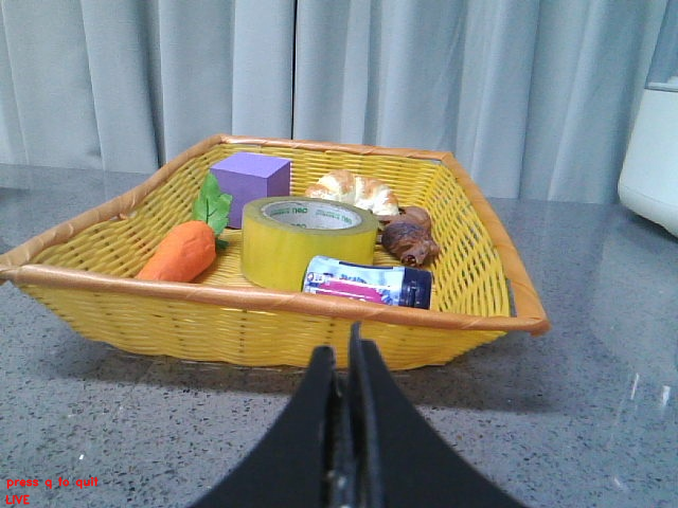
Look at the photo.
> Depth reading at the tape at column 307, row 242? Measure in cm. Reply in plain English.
About 37.7 cm from the camera.
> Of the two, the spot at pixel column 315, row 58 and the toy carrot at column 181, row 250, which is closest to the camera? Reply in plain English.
It looks like the toy carrot at column 181, row 250 is nearer.
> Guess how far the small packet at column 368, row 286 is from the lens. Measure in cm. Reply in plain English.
It's roughly 31.5 cm from the lens.
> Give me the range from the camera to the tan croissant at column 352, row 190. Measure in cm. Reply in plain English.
Roughly 51.5 cm.
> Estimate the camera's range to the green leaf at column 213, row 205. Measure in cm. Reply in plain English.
That's 46.2 cm.
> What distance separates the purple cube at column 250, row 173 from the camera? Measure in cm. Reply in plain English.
Roughly 49.0 cm from the viewpoint.
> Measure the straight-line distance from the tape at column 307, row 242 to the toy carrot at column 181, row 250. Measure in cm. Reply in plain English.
Roughly 9.5 cm in a straight line.
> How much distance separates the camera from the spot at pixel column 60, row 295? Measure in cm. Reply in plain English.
About 27.1 cm.
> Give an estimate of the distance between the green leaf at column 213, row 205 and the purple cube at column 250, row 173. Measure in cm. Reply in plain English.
Looks like 5.1 cm.
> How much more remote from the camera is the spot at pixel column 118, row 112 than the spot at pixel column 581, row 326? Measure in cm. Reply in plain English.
By about 36.5 cm.
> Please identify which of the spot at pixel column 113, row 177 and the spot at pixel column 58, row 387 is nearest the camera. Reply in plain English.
The spot at pixel column 58, row 387, it seems.
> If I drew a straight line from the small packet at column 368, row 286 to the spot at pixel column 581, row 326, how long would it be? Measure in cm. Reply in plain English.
18.2 cm
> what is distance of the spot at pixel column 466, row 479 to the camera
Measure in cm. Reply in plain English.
6.6 cm from the camera.
